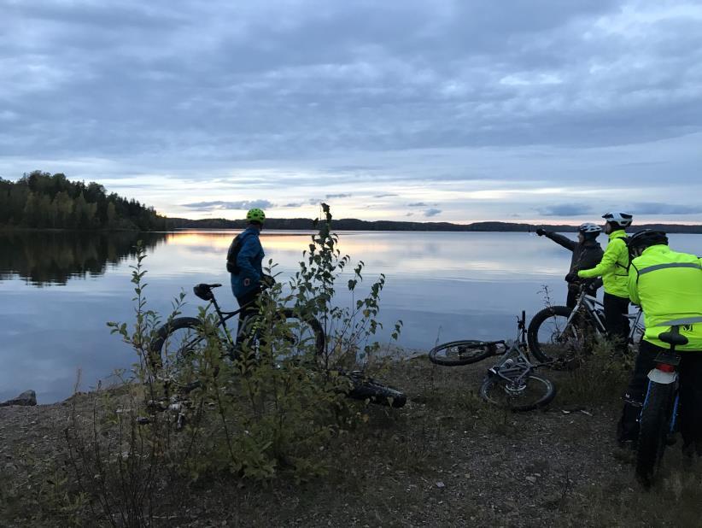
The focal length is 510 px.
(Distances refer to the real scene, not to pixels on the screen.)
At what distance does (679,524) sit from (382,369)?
269cm

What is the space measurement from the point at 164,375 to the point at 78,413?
255cm

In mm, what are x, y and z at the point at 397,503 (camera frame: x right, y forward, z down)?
(363, 3998, 1869)

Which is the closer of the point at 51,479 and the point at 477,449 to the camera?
the point at 51,479

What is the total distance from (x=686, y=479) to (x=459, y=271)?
3162 centimetres

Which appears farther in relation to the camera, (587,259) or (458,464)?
(587,259)

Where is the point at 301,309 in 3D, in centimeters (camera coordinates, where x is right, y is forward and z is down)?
(-49, 512, 46)

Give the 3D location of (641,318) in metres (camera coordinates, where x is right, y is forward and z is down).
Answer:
(3.92, 6.91, 0.73)

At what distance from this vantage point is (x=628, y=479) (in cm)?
439

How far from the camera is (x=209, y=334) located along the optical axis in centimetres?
379

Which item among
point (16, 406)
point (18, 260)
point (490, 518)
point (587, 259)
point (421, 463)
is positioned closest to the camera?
point (490, 518)

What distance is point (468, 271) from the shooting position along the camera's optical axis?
35406 mm

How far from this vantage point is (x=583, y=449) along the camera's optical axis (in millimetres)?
5039

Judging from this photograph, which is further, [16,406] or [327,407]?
[16,406]

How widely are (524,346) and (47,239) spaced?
81325mm

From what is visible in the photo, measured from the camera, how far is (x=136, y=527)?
3324 millimetres

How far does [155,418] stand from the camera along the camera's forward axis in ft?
12.7

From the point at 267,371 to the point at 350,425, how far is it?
152 centimetres

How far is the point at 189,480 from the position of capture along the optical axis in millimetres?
4105

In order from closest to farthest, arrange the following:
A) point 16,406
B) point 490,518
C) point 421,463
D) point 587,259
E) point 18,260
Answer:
point 490,518 < point 421,463 < point 16,406 < point 587,259 < point 18,260

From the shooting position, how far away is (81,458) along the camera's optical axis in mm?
4551

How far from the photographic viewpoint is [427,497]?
4121 millimetres

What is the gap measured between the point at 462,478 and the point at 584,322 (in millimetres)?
4163
